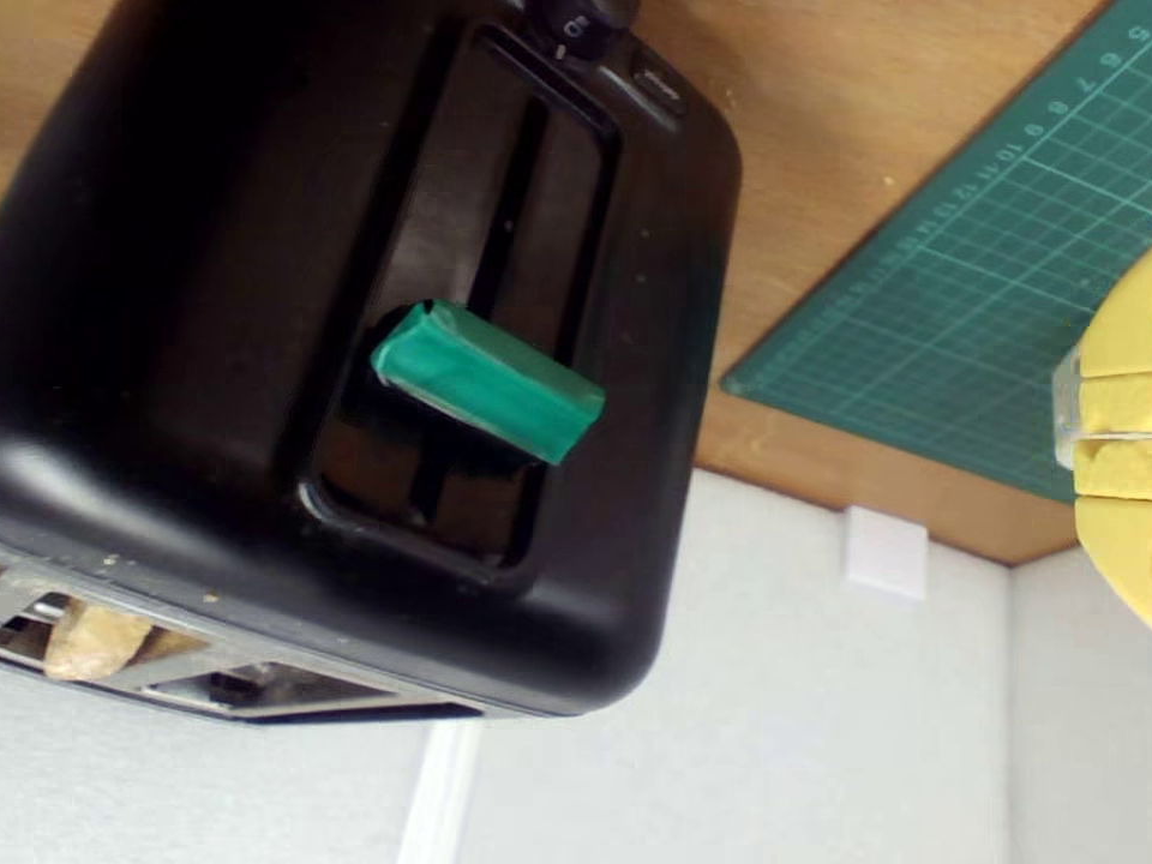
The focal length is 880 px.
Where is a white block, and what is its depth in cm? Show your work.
Pixel: (883, 538)
Endpoints: (845, 542), (925, 563)
Size in the image = sqrt((925 - 845)^2 + (563 - 542)^2) = 83 px
Real size: about 7.3 cm
Distance = focal length * real size / size in the image = 880 * 7.3 / 83 = 77.4 cm
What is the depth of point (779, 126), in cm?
42.2
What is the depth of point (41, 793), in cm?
52.4
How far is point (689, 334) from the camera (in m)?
0.329
